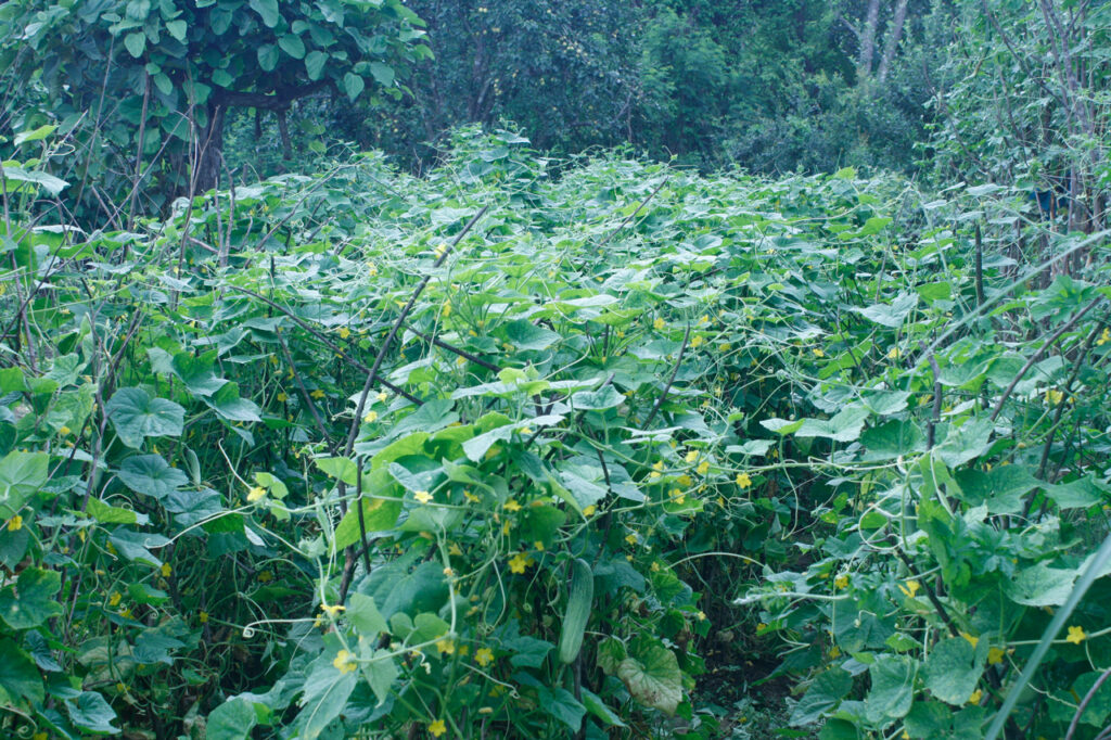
<question>I'd like the distance from the camera to the cucumber located at (576, 610). [feet] Digits only.</question>
<answer>6.6</answer>
<question>For this photo, is the spot at (87, 560) or the spot at (973, 587) closer to the camera?</question>
<answer>spot at (973, 587)</answer>
<question>Please estimate how far the spot at (973, 587) lies from the green leaf located at (143, 416). [feet] Digits only.</question>
<answer>5.4</answer>
<question>Which sits in front relative to the camera, the spot at (1, 549) or the green leaf located at (143, 416)?</question>
<answer>spot at (1, 549)</answer>
